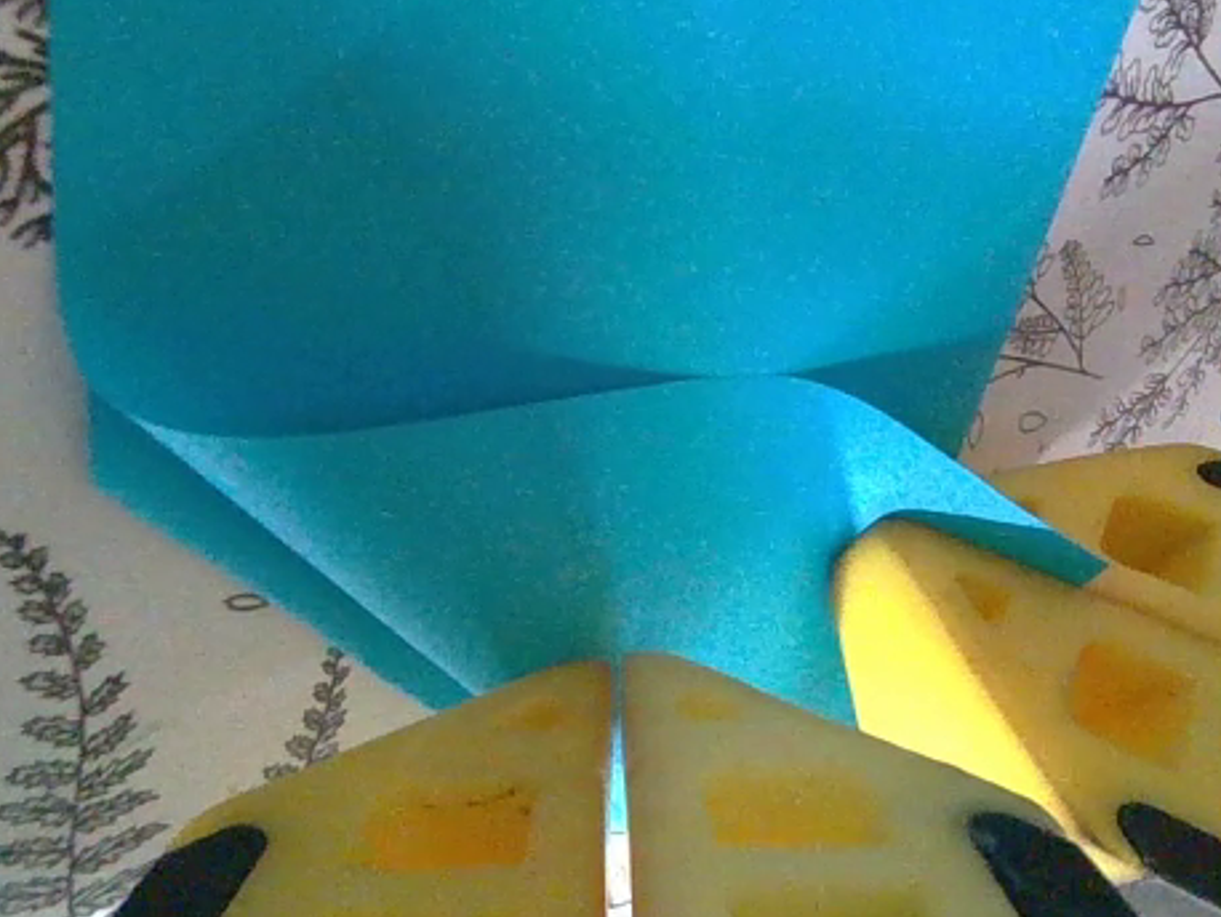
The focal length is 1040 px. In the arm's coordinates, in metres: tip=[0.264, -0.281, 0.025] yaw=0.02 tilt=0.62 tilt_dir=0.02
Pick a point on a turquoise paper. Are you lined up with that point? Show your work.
Turquoise paper: pixel (569, 65)
Spot straight below the gripper: (577, 664)
Offset right in the picture ≈ 0.001 m
Offset up in the picture ≈ 0.056 m
Picture right, in the arm's axes = (cos(yaw), sin(yaw)) = (cos(0.02), sin(0.02)) = (1.000, 0.020)
Picture up, in the arm's axes = (-sin(yaw), cos(yaw)) = (-0.020, 1.000)
Move = offset right × picture right + offset up × picture up = 0.001 × (1.000, 0.020) + 0.056 × (-0.020, 1.000) = (0.000, 0.056) m
Goal = tip + move = (0.264, -0.281) + (0.000, 0.056) = (0.264, -0.225) m
Distance to move = √(0.000² + 0.056²) = 0.056 m
Lined up (within 0.02 m)? 0.056 ≥ 0.02, so no
